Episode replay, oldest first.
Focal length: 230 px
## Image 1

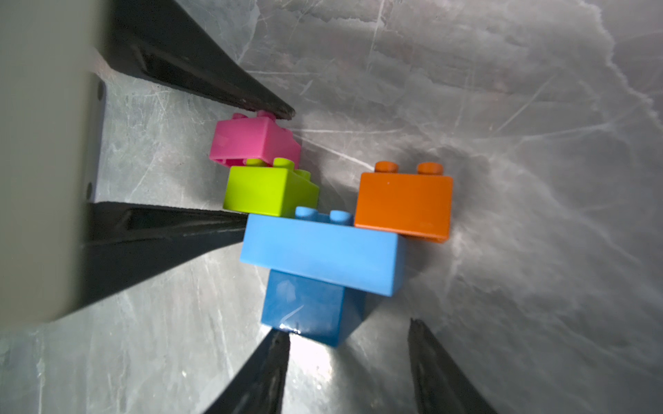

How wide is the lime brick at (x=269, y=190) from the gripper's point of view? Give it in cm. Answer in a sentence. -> I'd say 2.5 cm.
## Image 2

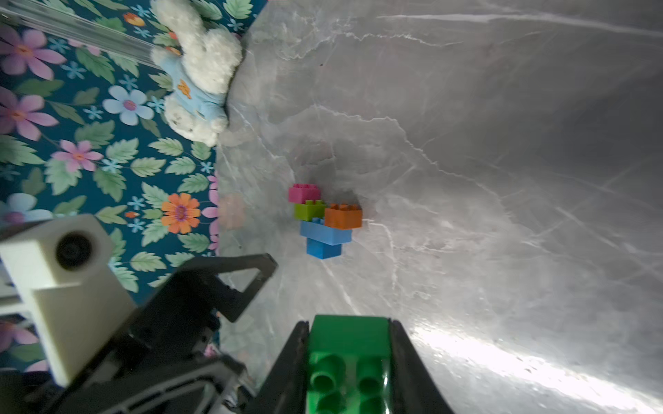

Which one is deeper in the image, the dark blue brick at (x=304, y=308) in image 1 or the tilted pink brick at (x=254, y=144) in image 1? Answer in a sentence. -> That's the tilted pink brick.
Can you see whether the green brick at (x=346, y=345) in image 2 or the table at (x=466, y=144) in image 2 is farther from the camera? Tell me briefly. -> The table, I'd say.
